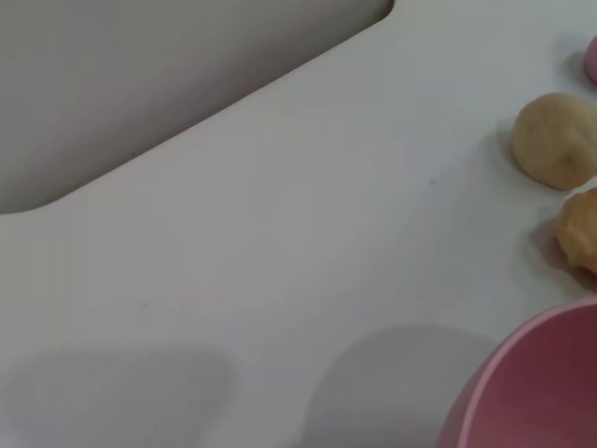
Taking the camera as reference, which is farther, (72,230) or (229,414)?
(72,230)

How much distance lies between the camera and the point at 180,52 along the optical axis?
1.207 ft

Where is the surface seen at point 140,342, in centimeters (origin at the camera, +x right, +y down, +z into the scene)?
(-7.9, 6.0, 29.8)

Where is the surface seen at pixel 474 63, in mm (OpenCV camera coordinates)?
(146, -131, 458)

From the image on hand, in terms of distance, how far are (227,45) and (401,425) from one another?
0.882 feet

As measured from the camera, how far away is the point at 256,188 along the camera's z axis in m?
0.364

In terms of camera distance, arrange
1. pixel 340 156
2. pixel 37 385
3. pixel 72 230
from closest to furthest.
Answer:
pixel 37 385 → pixel 72 230 → pixel 340 156

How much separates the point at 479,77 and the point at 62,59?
30.7cm

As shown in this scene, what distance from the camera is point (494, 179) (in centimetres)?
39.1

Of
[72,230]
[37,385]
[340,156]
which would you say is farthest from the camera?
[340,156]

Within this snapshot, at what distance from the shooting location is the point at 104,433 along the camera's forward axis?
27.1 cm

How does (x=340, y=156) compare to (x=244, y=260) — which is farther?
(x=340, y=156)

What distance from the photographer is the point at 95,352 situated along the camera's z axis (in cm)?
29.2

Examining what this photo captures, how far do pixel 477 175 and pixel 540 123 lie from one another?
0.051 m

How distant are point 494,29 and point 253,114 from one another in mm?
234

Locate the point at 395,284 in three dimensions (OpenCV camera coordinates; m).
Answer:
(0.061, 0.034, 0.335)

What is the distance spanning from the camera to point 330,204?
0.363 meters

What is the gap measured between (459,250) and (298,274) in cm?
10.4

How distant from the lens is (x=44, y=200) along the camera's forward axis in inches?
14.49

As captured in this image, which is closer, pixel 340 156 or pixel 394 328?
pixel 394 328

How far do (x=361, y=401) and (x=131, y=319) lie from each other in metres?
0.128

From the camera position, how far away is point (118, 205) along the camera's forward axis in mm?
344

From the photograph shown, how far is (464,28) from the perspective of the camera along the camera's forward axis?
483 mm
